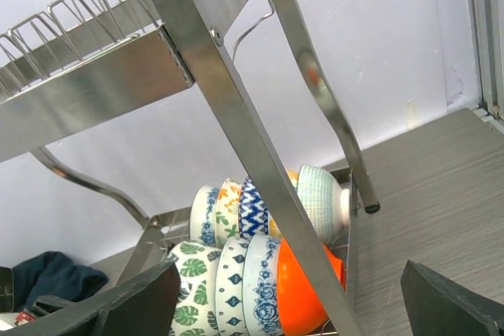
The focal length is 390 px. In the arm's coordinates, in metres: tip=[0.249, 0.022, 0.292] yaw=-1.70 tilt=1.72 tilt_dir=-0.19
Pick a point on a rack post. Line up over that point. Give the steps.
Rack post: at (187, 20)
Where the gripper would land: below the picture
Gap right in the picture ≈ -0.016 m
Gap up in the picture ≈ 0.089 m
Picture right, in the arm's axes = (cos(yaw), sin(yaw)) = (cos(-1.70), sin(-1.70)) = (-0.129, -0.992)
Picture up, in the arm's axes = (-sin(yaw), cos(yaw)) = (0.992, -0.129)
Move = gap right × picture right + gap up × picture up = -0.016 × (-0.129, -0.992) + 0.089 × (0.992, -0.129) = (0.090, 0.004) m
Goal = tip + move = (0.249, 0.022) + (0.090, 0.004) = (0.339, 0.026) m
Length of the move = √(0.090² + 0.004²) = 0.090 m
Lined up before moving (within 0.02 m)? 0.090 ≥ 0.02, so no
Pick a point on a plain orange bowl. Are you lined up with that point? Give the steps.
Plain orange bowl: at (303, 314)
Where the gripper would land: below the picture
Gap right in the picture ≈ -0.070 m
Gap up in the picture ≈ 0.125 m
Picture right, in the arm's axes = (cos(yaw), sin(yaw)) = (cos(-1.70), sin(-1.70)) = (-0.129, -0.992)
Picture up, in the arm's axes = (-sin(yaw), cos(yaw)) = (0.992, -0.129)
Move = gap right × picture right + gap up × picture up = -0.070 × (-0.129, -0.992) + 0.125 × (0.992, -0.129) = (0.133, 0.053) m
Goal = tip + move = (0.249, 0.022) + (0.133, 0.053) = (0.382, 0.075) m
Length of the move = √(0.133² + 0.053²) = 0.143 m
Lined up (within 0.02 m)? 0.143 ≥ 0.02, so no
